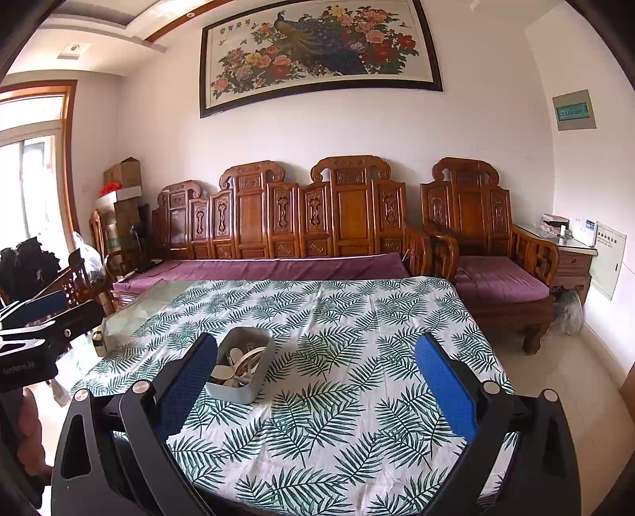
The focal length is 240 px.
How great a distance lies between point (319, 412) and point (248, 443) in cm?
14.9

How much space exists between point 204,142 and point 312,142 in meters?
0.872

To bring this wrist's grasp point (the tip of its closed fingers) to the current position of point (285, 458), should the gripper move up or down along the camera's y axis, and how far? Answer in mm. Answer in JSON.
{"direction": "down", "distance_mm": 279}

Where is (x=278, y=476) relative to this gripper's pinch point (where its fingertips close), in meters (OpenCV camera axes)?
(-0.061, 0.293, 0.150)

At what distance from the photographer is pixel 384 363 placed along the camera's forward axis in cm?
51.8

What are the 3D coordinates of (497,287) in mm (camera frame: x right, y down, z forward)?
(859, 93, 924)

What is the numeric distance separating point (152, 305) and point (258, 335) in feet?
1.928

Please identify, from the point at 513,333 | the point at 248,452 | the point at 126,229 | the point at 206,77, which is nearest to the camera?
the point at 248,452

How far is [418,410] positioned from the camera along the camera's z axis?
0.380m

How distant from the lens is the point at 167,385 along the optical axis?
7.2 centimetres

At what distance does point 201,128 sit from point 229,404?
1.948 metres

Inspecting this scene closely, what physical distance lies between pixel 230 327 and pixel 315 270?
0.726 meters

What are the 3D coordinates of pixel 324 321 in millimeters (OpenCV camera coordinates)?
(26, 157, 703)

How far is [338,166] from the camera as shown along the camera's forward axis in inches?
58.05

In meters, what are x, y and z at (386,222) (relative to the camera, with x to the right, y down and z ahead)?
(0.444, -0.287, 1.483)

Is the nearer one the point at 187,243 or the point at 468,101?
the point at 468,101

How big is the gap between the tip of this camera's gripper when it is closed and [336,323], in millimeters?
576

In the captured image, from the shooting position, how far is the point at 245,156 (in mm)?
1597

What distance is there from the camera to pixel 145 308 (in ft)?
2.721

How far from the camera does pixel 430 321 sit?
644 mm

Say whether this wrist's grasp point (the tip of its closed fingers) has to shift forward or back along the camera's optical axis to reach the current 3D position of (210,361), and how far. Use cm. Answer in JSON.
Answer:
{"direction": "back", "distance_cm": 2.3}

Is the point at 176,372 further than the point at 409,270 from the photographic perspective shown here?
No

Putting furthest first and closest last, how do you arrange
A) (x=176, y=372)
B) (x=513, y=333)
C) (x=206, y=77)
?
1. (x=206, y=77)
2. (x=513, y=333)
3. (x=176, y=372)

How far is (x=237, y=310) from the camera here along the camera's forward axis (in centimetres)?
79.2

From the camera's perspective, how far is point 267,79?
1.348m

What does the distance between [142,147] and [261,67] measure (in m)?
1.361

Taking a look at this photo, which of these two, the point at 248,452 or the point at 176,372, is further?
the point at 248,452
